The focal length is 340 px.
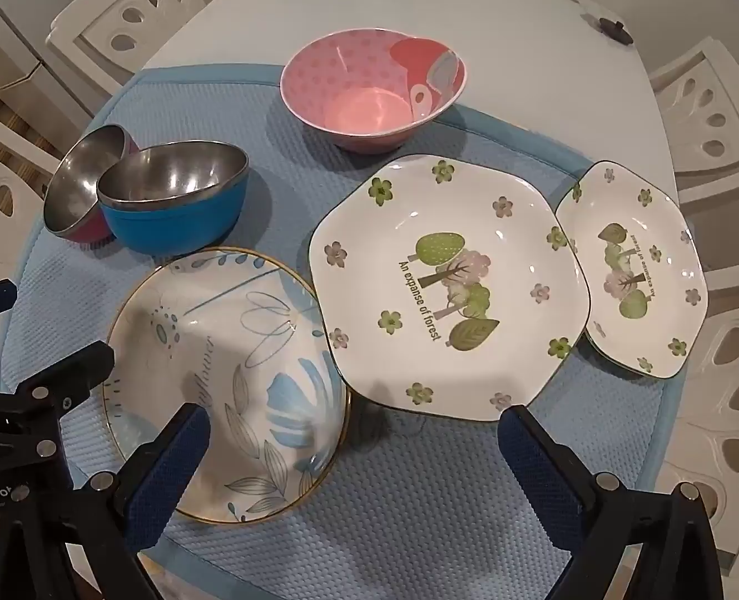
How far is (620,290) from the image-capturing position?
0.236m

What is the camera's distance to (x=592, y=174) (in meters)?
0.239

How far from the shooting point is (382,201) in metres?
0.244

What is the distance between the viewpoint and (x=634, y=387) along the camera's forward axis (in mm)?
218

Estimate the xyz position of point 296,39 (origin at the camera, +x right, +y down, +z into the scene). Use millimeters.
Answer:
(-83, -324, 330)

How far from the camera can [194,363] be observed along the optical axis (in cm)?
22.8

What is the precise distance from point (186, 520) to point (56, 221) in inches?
11.40

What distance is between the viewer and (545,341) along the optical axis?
21.9cm

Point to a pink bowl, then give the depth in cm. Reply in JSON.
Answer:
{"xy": [373, 86], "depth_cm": 28.4}

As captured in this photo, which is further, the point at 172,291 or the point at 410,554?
the point at 172,291

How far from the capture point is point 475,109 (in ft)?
0.925

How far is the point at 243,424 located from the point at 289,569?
121 mm

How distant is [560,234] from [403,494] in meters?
0.220

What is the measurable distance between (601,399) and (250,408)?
0.875ft

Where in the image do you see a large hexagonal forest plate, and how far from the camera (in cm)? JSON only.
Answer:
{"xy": [448, 282], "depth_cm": 24.1}

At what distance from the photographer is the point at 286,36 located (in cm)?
33.2

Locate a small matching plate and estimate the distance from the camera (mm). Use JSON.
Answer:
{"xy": [636, 270], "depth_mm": 240}

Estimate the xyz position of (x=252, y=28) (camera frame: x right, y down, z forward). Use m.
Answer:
(-0.152, -0.377, 0.343)
